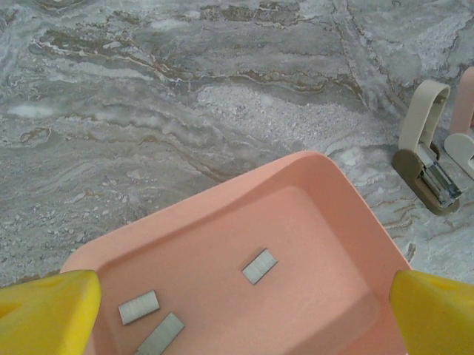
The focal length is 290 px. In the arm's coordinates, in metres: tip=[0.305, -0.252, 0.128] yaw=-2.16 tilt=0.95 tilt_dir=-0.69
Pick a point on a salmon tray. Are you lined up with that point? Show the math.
Salmon tray: pixel (326, 186)
Going straight down, the gripper lands at: (221, 311)
Gap right in the image ≈ 0.073 m
Gap up in the image ≈ 0.082 m
Image right, in the arm's axes = (cos(yaw), sin(yaw)) = (cos(-2.16), sin(-2.16)) = (-0.556, -0.831)
Image up, in the arm's axes = (-sin(yaw), cos(yaw)) = (0.831, -0.556)
Move = gap right × image right + gap up × image up = 0.073 × (-0.556, -0.831) + 0.082 × (0.831, -0.556) = (0.028, -0.106) m
Target = tip + move = (0.305, -0.252) + (0.028, -0.106) = (0.333, -0.358) m
Length of the move = √(0.028² + (-0.106)²) = 0.110 m
Lined up (within 0.02 m)? 0.110 ≥ 0.02, so no
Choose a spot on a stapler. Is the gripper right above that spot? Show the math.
Stapler: pixel (429, 158)
Going straight down, the gripper lands at: (221, 311)
Gap right in the image ≈ 0.168 m
Gap up in the image ≈ 0.115 m
Image right, in the arm's axes = (cos(yaw), sin(yaw)) = (cos(-2.16), sin(-2.16)) = (-0.556, -0.831)
Image up, in the arm's axes = (-sin(yaw), cos(yaw)) = (0.831, -0.556)
Move = gap right × image right + gap up × image up = 0.168 × (-0.556, -0.831) + 0.115 × (0.831, -0.556) = (0.002, -0.204) m
Target = tip + move = (0.305, -0.252) + (0.002, -0.204) = (0.307, -0.456) m
Length of the move = √(0.002² + (-0.204)²) = 0.204 m
Lined up (within 0.02 m)? 0.204 ≥ 0.02, so no
